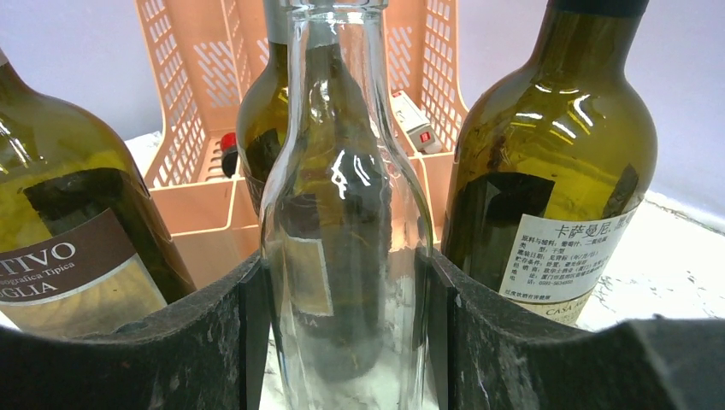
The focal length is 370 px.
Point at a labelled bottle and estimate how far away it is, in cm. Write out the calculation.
Location: (555, 157)
Edge pixels: (481, 96), (647, 187)
Span in the image = √((647 - 481)² + (187 - 96)²) = 189 px
True span ≈ 6.8 cm
Depth = focal length × true span / span in the image = 370 × 6.8 / 189 = 13.3 cm
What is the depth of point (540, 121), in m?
0.127
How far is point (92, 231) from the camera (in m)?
0.146
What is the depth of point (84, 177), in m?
0.141
